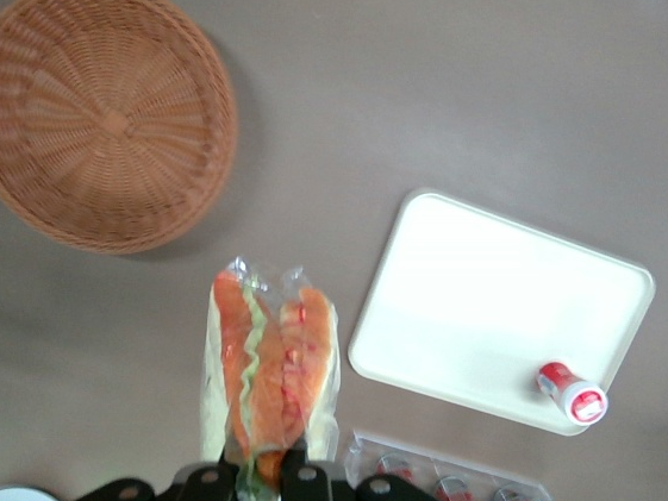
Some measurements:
Q1. Locate a sandwich and estimate the distance from the camera (cm). Don't guess: give "none" if it isn't shown.
A1. x=270, y=364, 16 centimetres

Q2. Between the spot at x=235, y=99 and the beige tray @ x=501, y=305, how far is it? A rough figure will do. Tell me briefly. Don't guess: give "none" if it isn't shown.
A2. They're about 44 centimetres apart.

Q3. I need to know if the basket @ x=100, y=114 is closer than 40 centimetres to the camera. Don't guess: give "none" if it isn't shown.
A3. No

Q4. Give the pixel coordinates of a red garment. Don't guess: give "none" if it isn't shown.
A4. none

Q5. Compute the depth of the spot at x=357, y=239 in camera coordinates. A rough figure will do. Tell me briefly.
A5. Roughly 60 centimetres from the viewpoint.

